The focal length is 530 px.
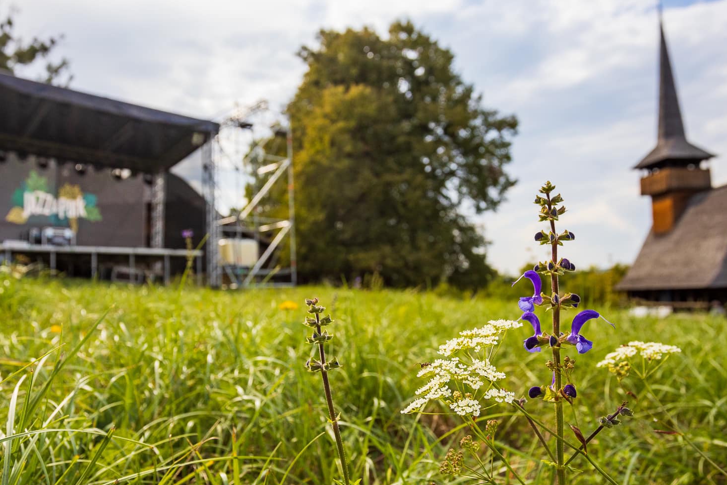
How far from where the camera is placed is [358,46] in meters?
17.4

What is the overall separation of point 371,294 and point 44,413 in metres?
3.33

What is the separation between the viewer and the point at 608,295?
15.4ft

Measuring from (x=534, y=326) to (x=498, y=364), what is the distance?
5.35 feet

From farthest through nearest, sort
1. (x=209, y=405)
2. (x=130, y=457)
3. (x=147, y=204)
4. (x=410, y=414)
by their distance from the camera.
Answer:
(x=147, y=204) → (x=410, y=414) → (x=209, y=405) → (x=130, y=457)

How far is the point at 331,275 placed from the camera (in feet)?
50.9

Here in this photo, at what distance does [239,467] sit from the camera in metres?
1.18

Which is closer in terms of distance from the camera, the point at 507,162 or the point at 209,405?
the point at 209,405

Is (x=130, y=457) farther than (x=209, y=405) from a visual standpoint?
No

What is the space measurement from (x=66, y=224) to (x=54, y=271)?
800 cm

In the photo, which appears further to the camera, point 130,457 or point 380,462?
point 380,462

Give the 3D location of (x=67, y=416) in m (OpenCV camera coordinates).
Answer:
(-0.60, 0.35, 1.05)

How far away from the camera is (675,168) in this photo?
22.8 metres

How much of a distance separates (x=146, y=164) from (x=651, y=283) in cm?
1910

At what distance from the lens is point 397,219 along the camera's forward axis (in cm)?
1608

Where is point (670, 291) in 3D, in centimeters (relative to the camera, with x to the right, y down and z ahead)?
(1186, 190, 2045)

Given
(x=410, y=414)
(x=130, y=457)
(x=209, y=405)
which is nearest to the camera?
(x=130, y=457)

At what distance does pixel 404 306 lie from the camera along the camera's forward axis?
3.33 metres

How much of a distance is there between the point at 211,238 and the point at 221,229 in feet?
3.50

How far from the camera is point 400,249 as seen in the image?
1476cm

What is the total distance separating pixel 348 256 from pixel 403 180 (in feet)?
9.18

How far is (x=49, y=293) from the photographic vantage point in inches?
141

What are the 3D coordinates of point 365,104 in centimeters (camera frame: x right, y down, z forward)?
(4, -385, 1500)
